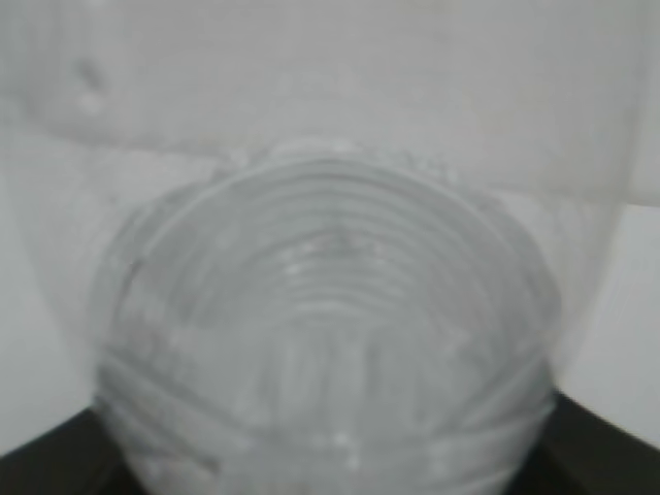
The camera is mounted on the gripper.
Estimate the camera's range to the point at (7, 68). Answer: 41.5 centimetres
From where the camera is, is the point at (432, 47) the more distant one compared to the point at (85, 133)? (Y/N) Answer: N
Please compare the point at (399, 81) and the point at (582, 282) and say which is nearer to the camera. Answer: The point at (582, 282)
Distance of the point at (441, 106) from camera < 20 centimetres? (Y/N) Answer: N
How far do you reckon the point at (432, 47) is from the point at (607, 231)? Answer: 17.8 centimetres
